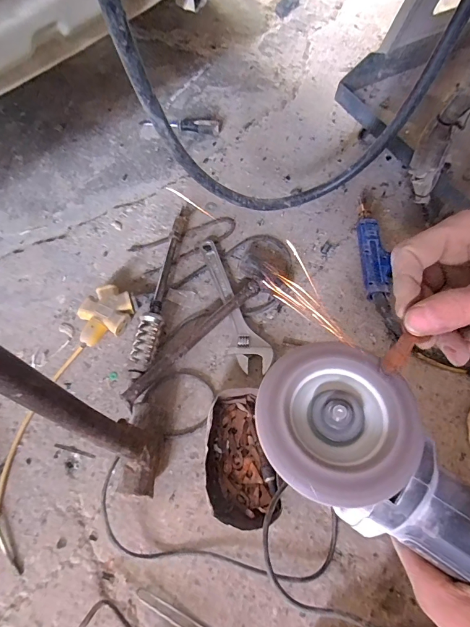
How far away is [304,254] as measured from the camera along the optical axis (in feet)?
2.372

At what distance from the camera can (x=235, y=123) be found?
89.0cm

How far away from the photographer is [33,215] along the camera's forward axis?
77.8cm

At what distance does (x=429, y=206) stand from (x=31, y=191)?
0.853m

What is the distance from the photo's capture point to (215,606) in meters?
0.484

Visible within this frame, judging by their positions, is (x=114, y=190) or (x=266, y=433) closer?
(x=266, y=433)

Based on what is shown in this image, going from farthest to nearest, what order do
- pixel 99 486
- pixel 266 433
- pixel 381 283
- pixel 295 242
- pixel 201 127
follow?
pixel 201 127, pixel 295 242, pixel 381 283, pixel 99 486, pixel 266 433

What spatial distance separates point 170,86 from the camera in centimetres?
93.6

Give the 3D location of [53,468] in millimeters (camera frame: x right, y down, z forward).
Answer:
(-292, 250, 564)

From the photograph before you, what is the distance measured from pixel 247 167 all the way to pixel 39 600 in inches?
34.25

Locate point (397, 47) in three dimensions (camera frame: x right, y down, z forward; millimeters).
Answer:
(347, -568, 758)

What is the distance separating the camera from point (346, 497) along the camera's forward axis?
177 millimetres

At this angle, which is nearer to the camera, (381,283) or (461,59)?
(381,283)

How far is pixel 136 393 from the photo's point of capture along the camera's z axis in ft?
1.800

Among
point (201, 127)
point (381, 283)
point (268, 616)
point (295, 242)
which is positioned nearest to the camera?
point (268, 616)

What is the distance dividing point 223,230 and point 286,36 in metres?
0.709

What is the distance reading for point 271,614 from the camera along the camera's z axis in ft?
1.575

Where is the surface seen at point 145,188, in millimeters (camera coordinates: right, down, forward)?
(-205, -287, 812)

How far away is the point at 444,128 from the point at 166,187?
550 millimetres

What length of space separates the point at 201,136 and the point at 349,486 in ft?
2.884

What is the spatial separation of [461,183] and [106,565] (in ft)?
2.944

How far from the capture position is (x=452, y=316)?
8.04 inches
